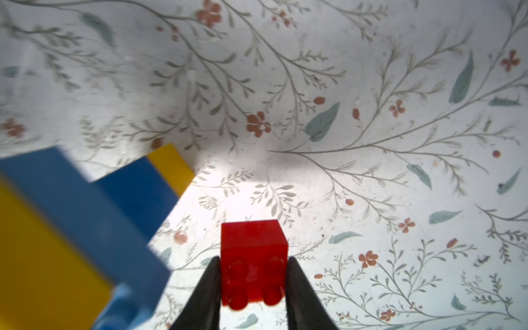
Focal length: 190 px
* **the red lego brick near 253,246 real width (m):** 0.030
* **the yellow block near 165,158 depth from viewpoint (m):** 0.133
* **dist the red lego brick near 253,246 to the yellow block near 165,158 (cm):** 8.9
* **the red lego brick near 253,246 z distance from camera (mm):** 83
